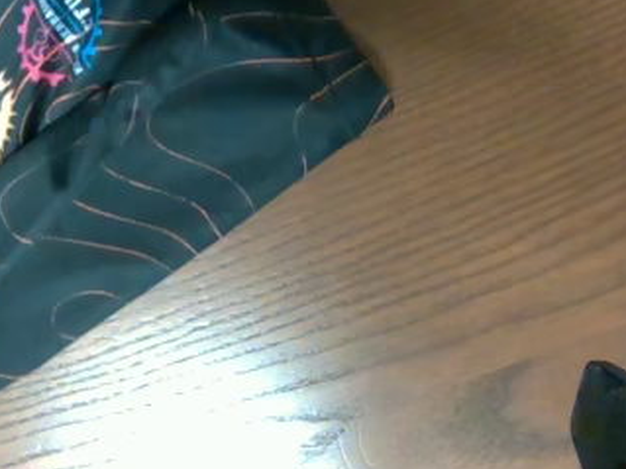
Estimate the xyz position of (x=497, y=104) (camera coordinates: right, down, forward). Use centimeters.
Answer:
(7.2, -5.1, 25.4)

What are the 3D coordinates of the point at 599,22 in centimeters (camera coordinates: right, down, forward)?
(11.2, -8.3, 25.4)

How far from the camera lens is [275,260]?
25.3cm

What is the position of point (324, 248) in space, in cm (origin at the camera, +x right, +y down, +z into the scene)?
(0.4, 0.5, 25.5)

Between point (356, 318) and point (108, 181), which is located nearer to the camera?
point (108, 181)

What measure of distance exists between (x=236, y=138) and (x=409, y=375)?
117mm

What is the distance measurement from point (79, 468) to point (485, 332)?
172mm

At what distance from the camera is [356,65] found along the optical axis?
24.4cm

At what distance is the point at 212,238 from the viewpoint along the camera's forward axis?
0.249 metres

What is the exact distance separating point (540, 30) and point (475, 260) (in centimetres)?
9.3

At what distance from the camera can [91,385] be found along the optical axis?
25.2 centimetres

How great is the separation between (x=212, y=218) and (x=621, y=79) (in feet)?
0.556

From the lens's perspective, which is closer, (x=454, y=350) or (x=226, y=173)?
(x=226, y=173)

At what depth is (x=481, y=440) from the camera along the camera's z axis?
0.890 feet

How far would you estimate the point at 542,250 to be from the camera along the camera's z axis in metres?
0.263

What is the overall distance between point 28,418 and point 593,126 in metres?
0.253

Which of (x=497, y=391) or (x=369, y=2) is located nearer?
(x=369, y=2)

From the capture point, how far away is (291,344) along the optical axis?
0.258 meters

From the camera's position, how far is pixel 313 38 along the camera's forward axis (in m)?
0.241

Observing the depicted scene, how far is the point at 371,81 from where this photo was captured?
0.808 ft

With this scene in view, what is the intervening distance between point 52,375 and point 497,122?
0.666 ft
